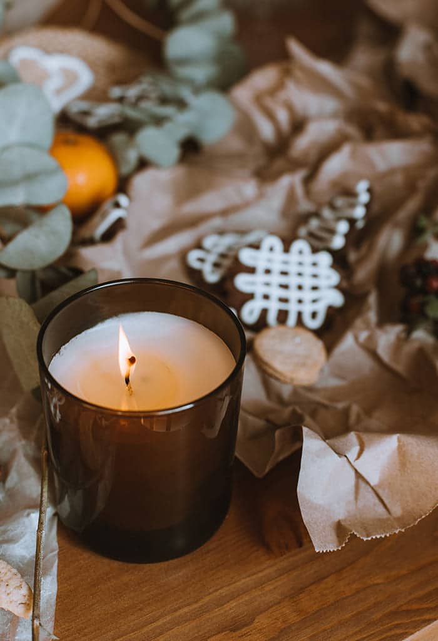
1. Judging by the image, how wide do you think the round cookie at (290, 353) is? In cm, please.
3.7
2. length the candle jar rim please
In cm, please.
8.5
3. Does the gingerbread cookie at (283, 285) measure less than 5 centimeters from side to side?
No
